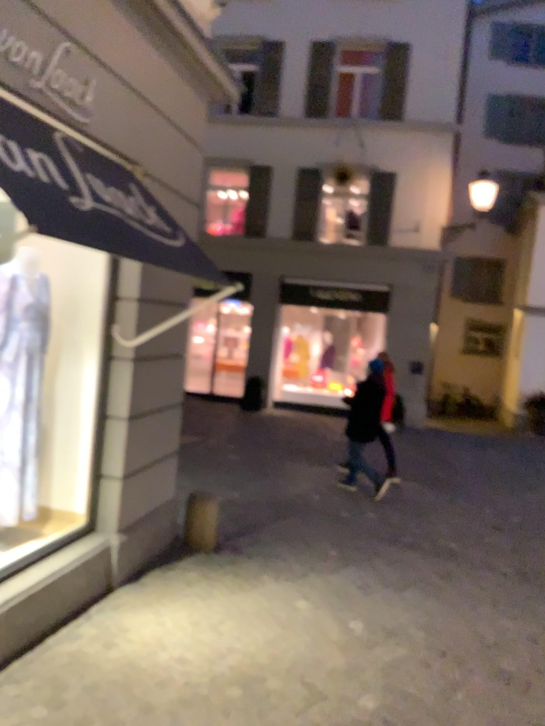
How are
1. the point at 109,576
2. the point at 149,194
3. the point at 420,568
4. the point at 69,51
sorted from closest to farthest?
the point at 69,51
the point at 149,194
the point at 109,576
the point at 420,568

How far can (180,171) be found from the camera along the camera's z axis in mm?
4329

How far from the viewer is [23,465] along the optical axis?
3.69 m

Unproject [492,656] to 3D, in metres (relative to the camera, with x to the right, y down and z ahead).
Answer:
(1.35, 1.80, 3.80)

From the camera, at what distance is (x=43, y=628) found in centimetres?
342

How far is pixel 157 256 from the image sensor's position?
2731mm

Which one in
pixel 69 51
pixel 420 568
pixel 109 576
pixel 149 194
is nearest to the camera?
pixel 69 51

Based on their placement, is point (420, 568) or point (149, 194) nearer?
point (149, 194)

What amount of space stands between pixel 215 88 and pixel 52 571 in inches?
137

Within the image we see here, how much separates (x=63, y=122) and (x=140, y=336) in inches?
62.2

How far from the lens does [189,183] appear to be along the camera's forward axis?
448 centimetres

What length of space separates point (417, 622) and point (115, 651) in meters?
1.99

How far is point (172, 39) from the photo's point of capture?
4.15m

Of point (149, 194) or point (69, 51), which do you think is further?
point (149, 194)

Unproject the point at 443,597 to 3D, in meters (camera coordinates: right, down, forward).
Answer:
(1.25, 1.71, 4.52)

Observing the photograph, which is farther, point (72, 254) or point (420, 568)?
point (420, 568)

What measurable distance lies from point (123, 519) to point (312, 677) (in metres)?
1.72

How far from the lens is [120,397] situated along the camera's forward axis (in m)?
4.11

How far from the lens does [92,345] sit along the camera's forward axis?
419 cm

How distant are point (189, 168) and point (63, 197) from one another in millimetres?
2211

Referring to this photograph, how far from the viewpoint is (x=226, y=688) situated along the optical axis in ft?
10.3

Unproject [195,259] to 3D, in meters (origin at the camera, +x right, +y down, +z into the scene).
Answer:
(-0.39, -0.53, 3.14)

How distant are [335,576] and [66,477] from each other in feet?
6.99
